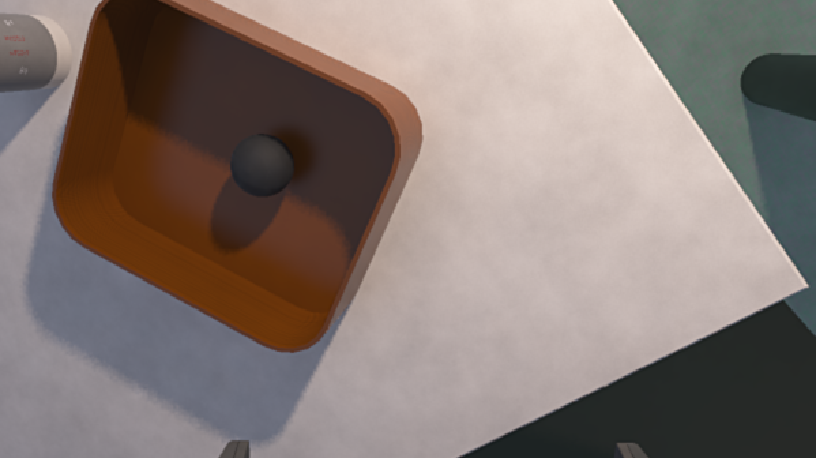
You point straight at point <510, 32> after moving 2.6 inches right and 2.6 inches up.
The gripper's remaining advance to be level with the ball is 10.9 inches.
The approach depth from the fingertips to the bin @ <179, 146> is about 13.3 inches.
